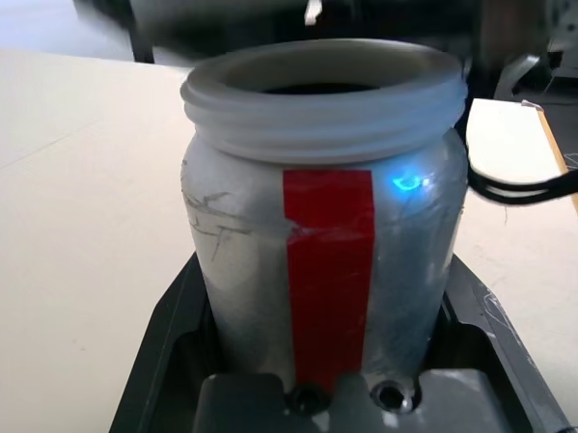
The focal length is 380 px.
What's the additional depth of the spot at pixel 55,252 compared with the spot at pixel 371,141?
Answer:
about 8 in
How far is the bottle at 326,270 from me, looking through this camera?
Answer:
about 3 in
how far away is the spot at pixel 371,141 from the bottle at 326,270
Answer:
about 1 in
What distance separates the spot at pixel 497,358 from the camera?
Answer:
about 3 in
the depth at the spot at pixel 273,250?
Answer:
about 3 in
